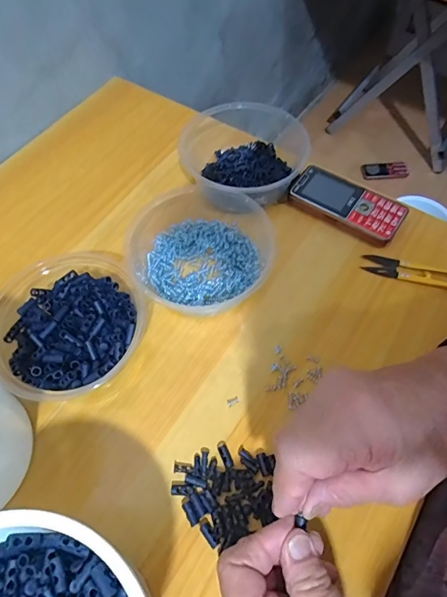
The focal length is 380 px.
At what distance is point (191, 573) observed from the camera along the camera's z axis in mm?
295

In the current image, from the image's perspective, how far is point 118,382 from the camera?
0.364 metres

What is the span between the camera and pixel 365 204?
43.5 cm

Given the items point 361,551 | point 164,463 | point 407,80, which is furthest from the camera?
point 407,80

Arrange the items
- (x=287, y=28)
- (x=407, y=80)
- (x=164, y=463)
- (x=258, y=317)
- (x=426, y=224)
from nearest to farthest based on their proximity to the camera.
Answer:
1. (x=164, y=463)
2. (x=258, y=317)
3. (x=426, y=224)
4. (x=287, y=28)
5. (x=407, y=80)

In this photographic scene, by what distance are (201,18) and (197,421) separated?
697 mm

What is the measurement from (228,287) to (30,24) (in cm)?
39.1

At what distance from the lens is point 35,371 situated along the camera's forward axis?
1.045 feet

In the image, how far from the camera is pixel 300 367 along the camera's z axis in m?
0.364

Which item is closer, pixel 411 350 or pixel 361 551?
pixel 361 551

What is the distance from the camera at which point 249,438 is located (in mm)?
338

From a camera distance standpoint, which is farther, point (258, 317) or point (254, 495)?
point (258, 317)

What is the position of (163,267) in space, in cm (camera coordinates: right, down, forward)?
(-6.4, -3.4, 41.0)

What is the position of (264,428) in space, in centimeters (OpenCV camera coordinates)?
(3.6, 11.5, 34.1)

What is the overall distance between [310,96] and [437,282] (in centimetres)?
110.5

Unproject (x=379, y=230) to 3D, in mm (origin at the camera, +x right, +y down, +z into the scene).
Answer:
(170, -74, 418)

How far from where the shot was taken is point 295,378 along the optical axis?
0.359 m

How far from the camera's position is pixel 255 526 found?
30.4cm

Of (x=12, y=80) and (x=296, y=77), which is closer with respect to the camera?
(x=12, y=80)

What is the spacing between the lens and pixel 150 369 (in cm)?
36.8

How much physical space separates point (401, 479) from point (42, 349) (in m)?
0.287

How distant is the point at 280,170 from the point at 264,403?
0.901 ft

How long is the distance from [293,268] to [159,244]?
0.146 m
